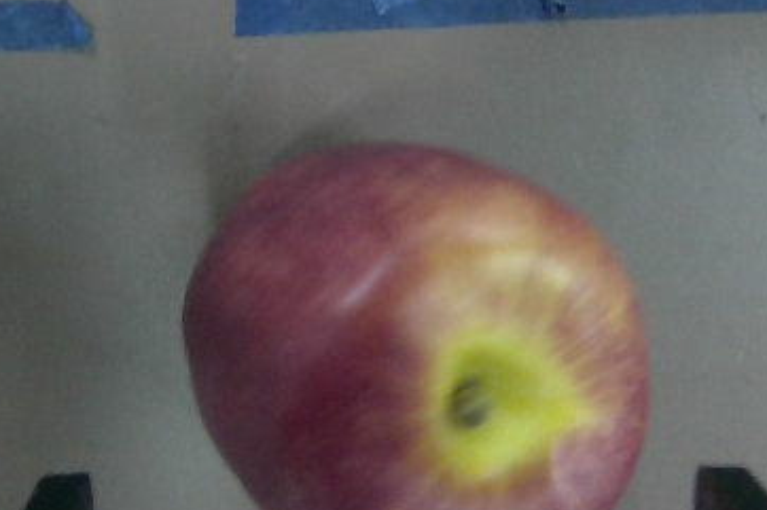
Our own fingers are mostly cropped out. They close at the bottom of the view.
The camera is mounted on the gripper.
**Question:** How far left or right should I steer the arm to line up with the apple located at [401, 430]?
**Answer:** 5 mm to the right

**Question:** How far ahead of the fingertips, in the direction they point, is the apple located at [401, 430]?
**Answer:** 25 mm

